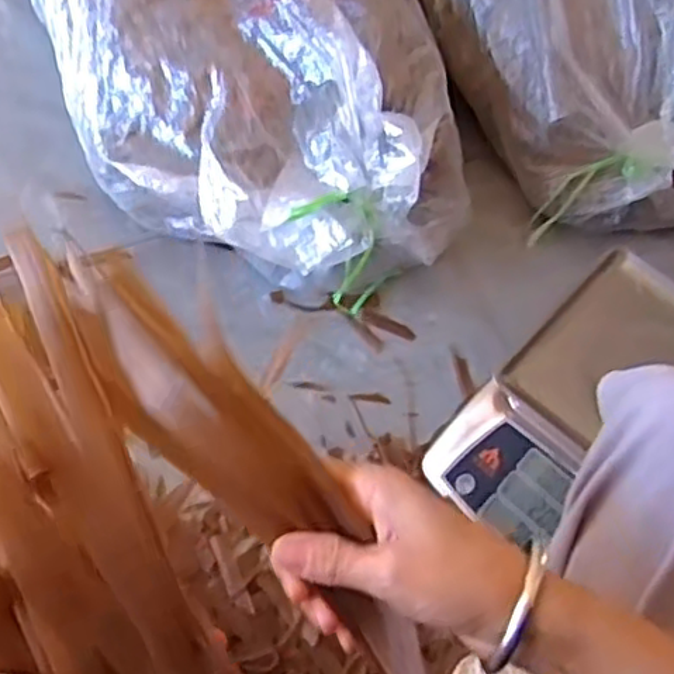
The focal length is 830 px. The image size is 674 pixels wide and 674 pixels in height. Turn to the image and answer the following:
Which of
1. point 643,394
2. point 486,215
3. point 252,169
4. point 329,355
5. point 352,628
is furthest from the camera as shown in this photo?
point 486,215

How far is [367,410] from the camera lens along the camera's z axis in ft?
3.07

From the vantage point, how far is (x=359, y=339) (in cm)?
97.7

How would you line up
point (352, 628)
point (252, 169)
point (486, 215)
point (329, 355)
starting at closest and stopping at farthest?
point (352, 628), point (252, 169), point (329, 355), point (486, 215)

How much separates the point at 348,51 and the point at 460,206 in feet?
0.71

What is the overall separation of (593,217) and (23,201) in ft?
2.33

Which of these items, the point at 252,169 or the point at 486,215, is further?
the point at 486,215

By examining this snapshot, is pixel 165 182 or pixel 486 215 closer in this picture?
pixel 165 182

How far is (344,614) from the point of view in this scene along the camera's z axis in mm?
394

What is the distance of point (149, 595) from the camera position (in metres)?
0.39

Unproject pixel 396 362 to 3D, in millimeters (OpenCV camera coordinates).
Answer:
(67, 27, 964)

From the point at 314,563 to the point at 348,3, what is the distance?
0.77m

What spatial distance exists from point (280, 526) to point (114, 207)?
2.353 ft

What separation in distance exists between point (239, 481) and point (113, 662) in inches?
3.64

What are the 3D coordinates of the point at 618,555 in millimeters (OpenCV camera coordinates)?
(150, 115, 463)

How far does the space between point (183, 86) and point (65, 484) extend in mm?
625

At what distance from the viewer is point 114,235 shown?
1026 mm

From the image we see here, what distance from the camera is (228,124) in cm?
88.6

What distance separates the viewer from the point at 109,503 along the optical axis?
39.8 centimetres

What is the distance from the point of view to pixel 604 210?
3.312ft

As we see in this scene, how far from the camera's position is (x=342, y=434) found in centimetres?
92.1

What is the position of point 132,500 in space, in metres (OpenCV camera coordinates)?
(-0.097, 0.076, 0.401)

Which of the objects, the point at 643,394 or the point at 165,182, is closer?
the point at 643,394
